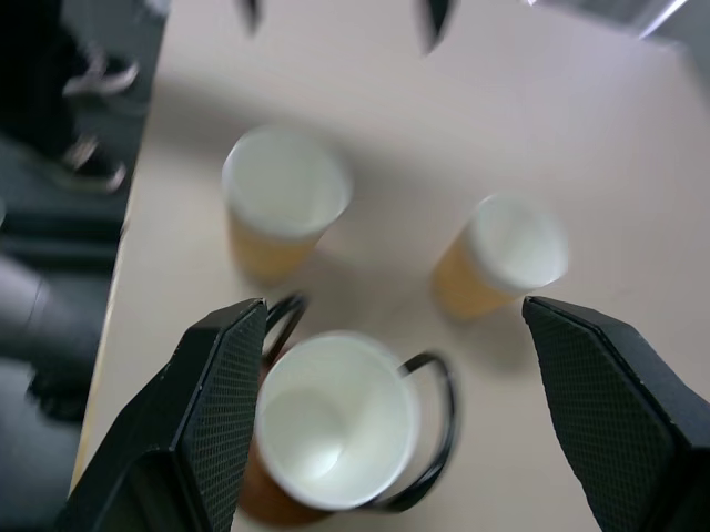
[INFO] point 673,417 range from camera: 2.4 in
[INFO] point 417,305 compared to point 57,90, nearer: point 417,305
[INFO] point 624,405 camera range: 2.6 in
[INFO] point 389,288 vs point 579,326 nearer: point 579,326
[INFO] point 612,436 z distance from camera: 2.7 in
